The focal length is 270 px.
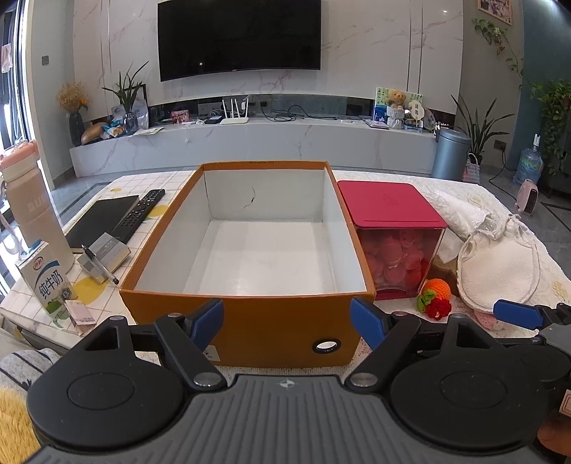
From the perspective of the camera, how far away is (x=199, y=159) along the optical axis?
1.76m

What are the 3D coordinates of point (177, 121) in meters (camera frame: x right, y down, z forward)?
(-0.854, -0.916, 1.804)

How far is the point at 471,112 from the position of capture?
63.95 inches

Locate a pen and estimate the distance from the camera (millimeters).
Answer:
(100, 264), 336 millimeters

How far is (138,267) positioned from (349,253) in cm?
20.2

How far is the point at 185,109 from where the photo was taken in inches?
69.68

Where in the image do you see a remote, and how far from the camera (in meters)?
[141, 212], 0.482 meters

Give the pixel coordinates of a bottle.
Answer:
[34, 214]

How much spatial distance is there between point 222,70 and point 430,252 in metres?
1.81

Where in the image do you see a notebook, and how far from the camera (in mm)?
(102, 220), 465 mm

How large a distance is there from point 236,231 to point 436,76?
2.03m

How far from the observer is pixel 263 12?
126.3cm

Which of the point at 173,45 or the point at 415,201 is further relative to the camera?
the point at 173,45

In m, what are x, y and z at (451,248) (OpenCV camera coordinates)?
(0.237, 0.013, 0.331)

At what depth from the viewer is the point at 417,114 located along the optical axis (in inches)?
64.08

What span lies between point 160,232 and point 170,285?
65mm

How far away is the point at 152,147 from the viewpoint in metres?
1.71

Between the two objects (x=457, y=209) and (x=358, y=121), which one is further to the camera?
(x=358, y=121)

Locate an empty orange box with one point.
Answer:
(246,321)

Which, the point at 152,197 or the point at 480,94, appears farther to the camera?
the point at 480,94

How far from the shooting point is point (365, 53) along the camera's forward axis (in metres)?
1.48

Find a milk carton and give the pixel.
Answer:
(46,282)

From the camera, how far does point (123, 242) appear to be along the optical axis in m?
0.41
